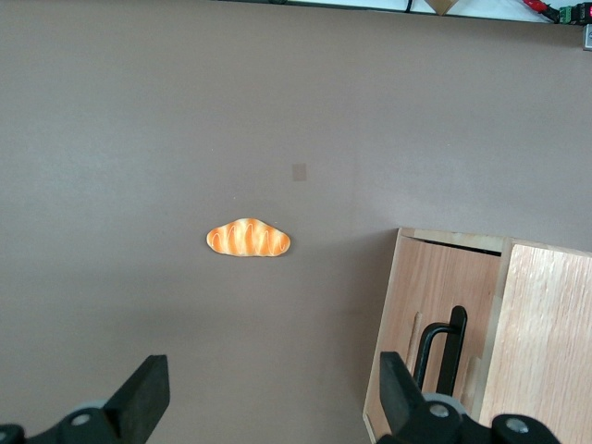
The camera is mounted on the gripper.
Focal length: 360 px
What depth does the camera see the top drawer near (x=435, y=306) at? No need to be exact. Its depth is about 42 centimetres.
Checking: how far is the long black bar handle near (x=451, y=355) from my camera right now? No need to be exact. About 36 centimetres from the camera.
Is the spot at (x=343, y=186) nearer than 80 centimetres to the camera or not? Yes
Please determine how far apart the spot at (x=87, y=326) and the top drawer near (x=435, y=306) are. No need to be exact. Roughly 56 centimetres in a straight line.
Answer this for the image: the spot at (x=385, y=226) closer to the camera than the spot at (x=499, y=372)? No
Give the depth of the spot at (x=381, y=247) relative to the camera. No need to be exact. I'd estimate 62 centimetres.
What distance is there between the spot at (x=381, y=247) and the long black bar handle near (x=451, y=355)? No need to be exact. Approximately 28 centimetres.
